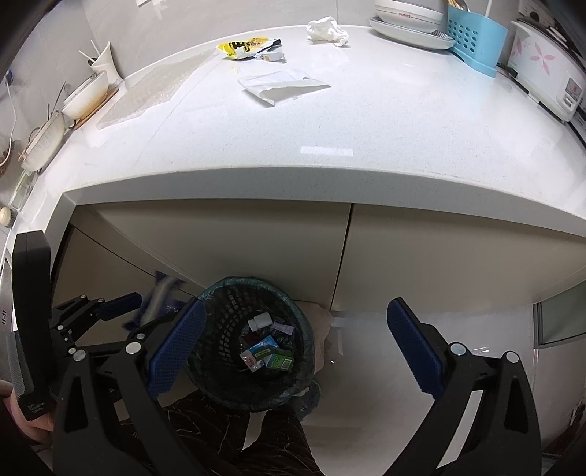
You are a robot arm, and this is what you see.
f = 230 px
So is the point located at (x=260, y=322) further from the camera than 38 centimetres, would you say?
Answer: Yep
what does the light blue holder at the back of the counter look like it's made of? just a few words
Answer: plastic, by the look of it
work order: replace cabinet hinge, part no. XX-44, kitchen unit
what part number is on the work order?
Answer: the part number is XX-44.
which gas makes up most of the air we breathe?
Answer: nitrogen
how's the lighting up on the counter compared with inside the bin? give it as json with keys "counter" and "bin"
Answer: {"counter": "bright", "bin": "dark"}
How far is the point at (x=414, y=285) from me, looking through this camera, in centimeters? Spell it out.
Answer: Thirty-nine centimetres
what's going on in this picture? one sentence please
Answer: a wide view of a kitchen counter with a few bits of litter on top, a dark bin with some trash in it on the floor below, and black and blue gripper parts in the foreground.
